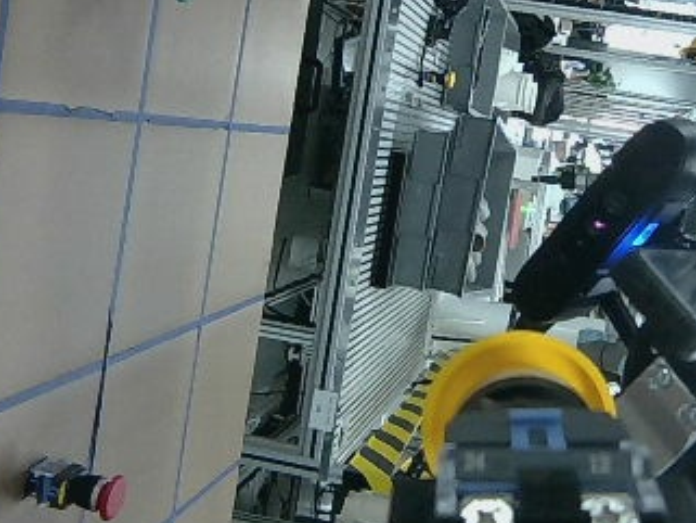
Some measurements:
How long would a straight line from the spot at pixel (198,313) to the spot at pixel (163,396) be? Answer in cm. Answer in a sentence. Taking depth into account, the spot at pixel (198,313) and the spot at pixel (163,396) are 10.8 cm apart.
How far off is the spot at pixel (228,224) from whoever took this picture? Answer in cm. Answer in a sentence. Looking through the camera, the spot at pixel (228,224) is about 128.1 cm away.
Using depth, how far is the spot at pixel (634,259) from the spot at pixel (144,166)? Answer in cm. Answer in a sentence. The spot at pixel (634,259) and the spot at pixel (144,166) are 81.6 cm apart.
